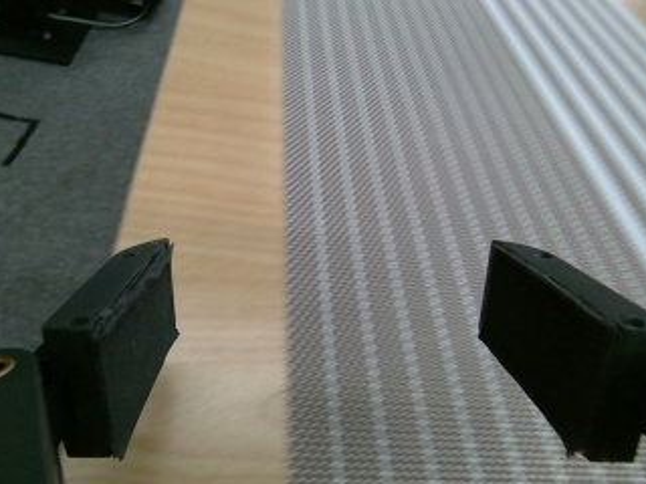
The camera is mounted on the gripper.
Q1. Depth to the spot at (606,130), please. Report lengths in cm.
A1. 25.0

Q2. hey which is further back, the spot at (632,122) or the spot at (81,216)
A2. spot at (81,216)

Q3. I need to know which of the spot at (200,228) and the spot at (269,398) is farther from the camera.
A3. spot at (200,228)

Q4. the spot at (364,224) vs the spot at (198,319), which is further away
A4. spot at (364,224)

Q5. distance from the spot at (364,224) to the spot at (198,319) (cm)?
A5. 7.0

